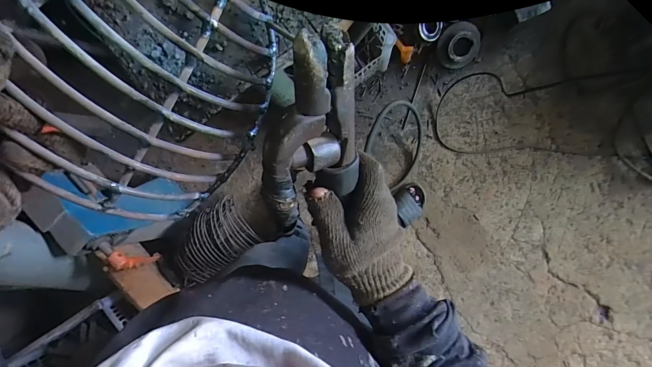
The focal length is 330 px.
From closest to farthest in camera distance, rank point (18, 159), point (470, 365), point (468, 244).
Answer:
point (18, 159) → point (470, 365) → point (468, 244)

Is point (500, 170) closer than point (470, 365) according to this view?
No

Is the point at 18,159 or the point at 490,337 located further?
the point at 490,337

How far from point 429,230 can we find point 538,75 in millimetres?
622

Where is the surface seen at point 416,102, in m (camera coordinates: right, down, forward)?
(0.309, -0.276, 1.107)

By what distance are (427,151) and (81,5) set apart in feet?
3.490

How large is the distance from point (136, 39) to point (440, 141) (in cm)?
101.5

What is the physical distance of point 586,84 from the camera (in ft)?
3.238

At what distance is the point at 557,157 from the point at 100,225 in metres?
1.440

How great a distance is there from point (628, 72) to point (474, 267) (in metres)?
0.747

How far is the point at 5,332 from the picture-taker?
1216mm

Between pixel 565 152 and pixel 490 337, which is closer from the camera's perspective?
pixel 565 152

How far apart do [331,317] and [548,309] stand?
1.207 meters

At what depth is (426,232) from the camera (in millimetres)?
1150

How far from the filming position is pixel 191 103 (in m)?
0.262

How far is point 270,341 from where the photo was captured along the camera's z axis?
19.8 centimetres

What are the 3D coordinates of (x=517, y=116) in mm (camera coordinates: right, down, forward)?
(626, -217, 1062)

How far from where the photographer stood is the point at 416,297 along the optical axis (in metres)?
0.301

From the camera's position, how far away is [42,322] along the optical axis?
1.294 metres

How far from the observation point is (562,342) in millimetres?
1164

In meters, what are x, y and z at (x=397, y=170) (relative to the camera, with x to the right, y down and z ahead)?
(0.249, -0.044, 1.132)

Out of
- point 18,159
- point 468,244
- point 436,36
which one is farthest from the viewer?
point 468,244

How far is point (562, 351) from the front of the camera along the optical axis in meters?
1.169
